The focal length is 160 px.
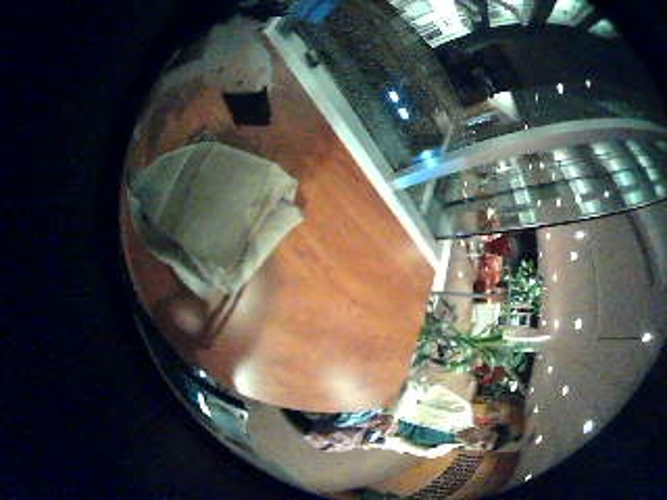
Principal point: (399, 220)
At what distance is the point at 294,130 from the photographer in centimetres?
28.0

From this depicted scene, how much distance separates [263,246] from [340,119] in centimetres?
83.9

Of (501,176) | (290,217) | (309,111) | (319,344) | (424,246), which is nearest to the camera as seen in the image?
(290,217)

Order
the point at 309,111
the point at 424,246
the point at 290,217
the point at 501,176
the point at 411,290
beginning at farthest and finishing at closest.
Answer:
the point at 424,246
the point at 501,176
the point at 411,290
the point at 309,111
the point at 290,217

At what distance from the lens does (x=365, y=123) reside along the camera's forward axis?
0.83m

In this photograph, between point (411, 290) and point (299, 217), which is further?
point (411, 290)

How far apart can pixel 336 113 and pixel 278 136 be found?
63.3 cm

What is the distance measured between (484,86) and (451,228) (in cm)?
99.1

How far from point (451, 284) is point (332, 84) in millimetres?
3304

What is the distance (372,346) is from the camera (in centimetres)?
35.4

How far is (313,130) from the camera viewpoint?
12.60 inches

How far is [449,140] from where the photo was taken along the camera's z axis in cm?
73.2

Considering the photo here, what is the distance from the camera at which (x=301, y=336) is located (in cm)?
22.8

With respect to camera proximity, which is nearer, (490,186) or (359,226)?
(359,226)

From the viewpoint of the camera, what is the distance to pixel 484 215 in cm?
103.6

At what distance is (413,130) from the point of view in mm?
763

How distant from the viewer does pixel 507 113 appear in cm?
53.4

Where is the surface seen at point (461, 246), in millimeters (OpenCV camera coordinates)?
(1455, 633, 3532)

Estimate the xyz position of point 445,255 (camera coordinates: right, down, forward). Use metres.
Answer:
(0.434, 0.340, 1.465)

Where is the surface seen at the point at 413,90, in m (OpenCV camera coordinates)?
(0.065, -0.621, 0.613)

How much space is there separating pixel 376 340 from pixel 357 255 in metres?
0.26

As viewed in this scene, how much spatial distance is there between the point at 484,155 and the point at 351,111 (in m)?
0.76

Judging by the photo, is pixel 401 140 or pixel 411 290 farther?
pixel 401 140
